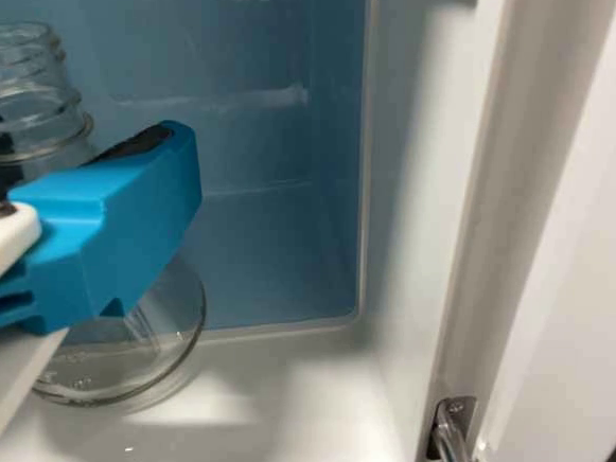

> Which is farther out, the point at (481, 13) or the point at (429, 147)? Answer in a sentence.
Of the point at (481, 13) and the point at (429, 147), the one with the larger depth is the point at (429, 147).
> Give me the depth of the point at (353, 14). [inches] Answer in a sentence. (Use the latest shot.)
Seen from the camera, the point at (353, 14) lies at a depth of 6.9 inches.
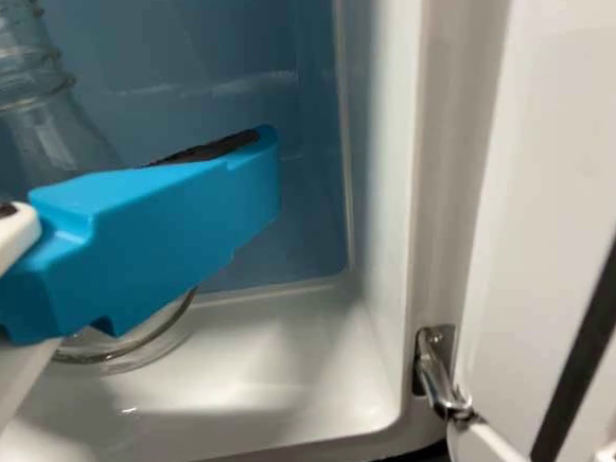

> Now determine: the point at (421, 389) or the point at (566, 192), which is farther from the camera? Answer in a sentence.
Of the pair the point at (421, 389) and the point at (566, 192), the one farther out is the point at (421, 389).
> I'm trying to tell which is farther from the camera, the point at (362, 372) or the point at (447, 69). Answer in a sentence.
Between the point at (362, 372) and the point at (447, 69), the object deeper in the scene is the point at (362, 372).
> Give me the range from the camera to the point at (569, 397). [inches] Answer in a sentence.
Relative to the camera, the point at (569, 397) sits at a depth of 4.0 inches.
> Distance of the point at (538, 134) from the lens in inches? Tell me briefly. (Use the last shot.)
The depth of the point at (538, 134) is 3.4 inches.
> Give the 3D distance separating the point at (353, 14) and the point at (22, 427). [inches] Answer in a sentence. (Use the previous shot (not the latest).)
From the point at (353, 14) to the point at (22, 427) it is 8.3 inches.
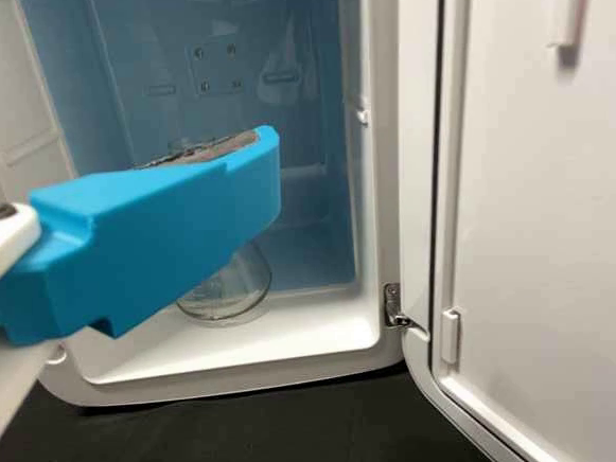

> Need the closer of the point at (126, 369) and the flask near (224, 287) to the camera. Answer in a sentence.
The point at (126, 369) and the flask near (224, 287) differ in depth, and the closer of them is the point at (126, 369).
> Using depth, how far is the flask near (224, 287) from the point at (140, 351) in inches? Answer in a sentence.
The point at (140, 351) lies at a distance from the flask near (224, 287) of about 3.6 inches.
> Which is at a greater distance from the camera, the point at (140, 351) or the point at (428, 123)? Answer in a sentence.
Given the point at (140, 351) and the point at (428, 123), the farther one from the lens is the point at (140, 351).
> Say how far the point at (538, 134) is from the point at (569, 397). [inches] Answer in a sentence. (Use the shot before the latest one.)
Measured in 3D, the distance from the point at (538, 134) to the point at (569, 397) is 2.3 inches.
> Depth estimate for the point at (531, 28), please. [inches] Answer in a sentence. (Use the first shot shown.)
Relative to the camera, the point at (531, 28) sits at a depth of 3.1 inches.
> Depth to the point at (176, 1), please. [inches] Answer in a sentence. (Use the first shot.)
The point at (176, 1) appears at a camera distance of 9.9 inches.
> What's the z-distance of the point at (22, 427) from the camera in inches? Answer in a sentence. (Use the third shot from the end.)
Along the camera's viewing axis, the point at (22, 427) is 7.4 inches out.
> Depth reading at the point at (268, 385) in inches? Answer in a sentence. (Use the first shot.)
The camera sees the point at (268, 385) at a depth of 8.0 inches.
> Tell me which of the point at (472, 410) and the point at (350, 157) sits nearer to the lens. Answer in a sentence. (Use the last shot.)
Of the point at (472, 410) and the point at (350, 157), the lower depth value goes to the point at (472, 410).
